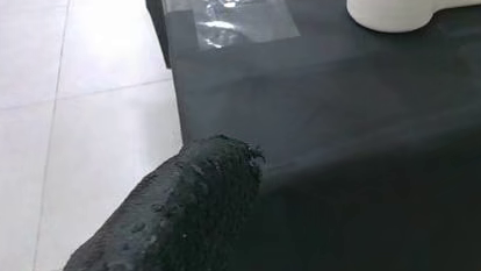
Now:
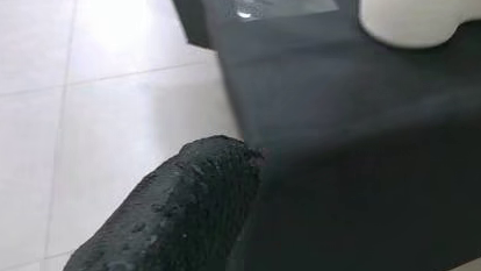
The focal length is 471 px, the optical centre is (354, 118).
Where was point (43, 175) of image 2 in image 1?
[32, 191]
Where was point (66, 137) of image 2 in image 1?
[56, 153]
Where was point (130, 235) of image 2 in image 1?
on the gripper
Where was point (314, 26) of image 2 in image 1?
[274, 53]
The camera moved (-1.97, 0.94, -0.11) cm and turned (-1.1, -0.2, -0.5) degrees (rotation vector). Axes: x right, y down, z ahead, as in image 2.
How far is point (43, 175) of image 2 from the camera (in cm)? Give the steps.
In image 1: (32, 191)
Lens distortion: small
Without the rotation = (32, 191) rotated by (1.1, 0.2, 0.5) degrees = (35, 179)
Disparity in x = 35 − 43 = -8 px, too small to triangulate
Estimated depth ≈ 112.7 cm
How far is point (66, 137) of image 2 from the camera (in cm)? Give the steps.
In image 1: (56, 153)
Lens distortion: small
Without the rotation = (56, 153) rotated by (1.1, 0.2, 0.5) degrees = (58, 141)
Disparity in x = 58 − 66 = -8 px, too small to triangulate
Estimated depth ≈ 122.0 cm
